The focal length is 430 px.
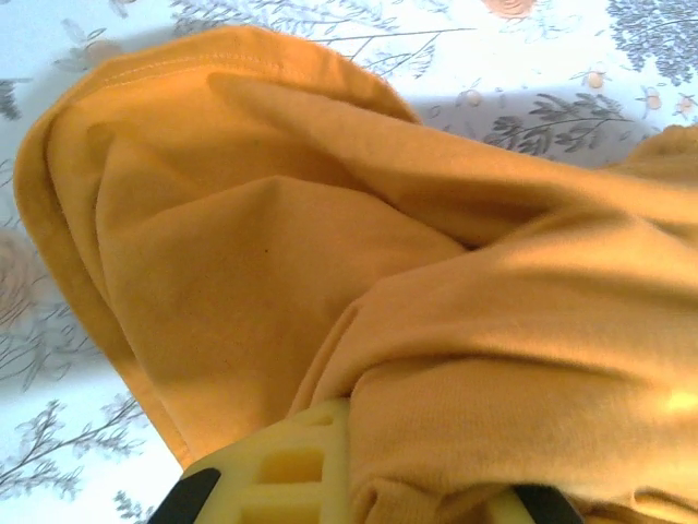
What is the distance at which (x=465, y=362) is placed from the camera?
0.074m

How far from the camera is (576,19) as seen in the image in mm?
255

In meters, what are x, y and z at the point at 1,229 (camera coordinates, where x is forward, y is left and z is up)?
(0.152, 0.127, 0.012)

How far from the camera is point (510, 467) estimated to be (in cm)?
6.1

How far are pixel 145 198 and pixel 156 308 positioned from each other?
41 millimetres

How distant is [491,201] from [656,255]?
0.049m

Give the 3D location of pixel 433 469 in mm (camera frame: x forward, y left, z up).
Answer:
(60, -11, -29)

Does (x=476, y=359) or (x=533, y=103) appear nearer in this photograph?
(x=476, y=359)

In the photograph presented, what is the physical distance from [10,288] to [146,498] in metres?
0.091

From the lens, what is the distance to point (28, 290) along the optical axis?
15.2cm

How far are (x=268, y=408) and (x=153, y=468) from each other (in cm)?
5.5

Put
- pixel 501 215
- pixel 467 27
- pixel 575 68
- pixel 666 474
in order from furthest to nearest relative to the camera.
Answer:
pixel 575 68 → pixel 467 27 → pixel 501 215 → pixel 666 474

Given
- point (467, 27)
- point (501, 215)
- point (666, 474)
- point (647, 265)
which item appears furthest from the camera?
point (467, 27)

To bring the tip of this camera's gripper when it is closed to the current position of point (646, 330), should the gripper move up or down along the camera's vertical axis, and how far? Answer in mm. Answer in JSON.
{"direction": "up", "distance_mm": 22}

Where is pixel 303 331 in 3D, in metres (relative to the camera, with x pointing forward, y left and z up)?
(0.144, 0.017, -0.023)

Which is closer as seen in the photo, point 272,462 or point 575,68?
point 272,462

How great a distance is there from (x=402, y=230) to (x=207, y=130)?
8.8 cm

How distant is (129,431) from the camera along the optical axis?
0.156 metres

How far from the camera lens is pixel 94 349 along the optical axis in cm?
15.6

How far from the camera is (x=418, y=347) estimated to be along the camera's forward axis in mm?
78

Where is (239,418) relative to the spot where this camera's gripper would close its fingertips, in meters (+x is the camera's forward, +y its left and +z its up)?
(0.051, 0.041, -0.019)

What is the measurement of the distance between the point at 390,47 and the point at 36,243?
0.178 meters

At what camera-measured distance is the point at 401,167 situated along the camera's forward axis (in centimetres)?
14.3

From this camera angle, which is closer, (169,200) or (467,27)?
(169,200)

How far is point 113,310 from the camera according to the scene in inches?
5.97

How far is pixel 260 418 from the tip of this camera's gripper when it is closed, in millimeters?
64

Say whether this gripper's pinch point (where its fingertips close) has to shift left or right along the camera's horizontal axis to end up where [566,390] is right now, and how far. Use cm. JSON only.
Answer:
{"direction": "right", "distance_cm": 3.3}
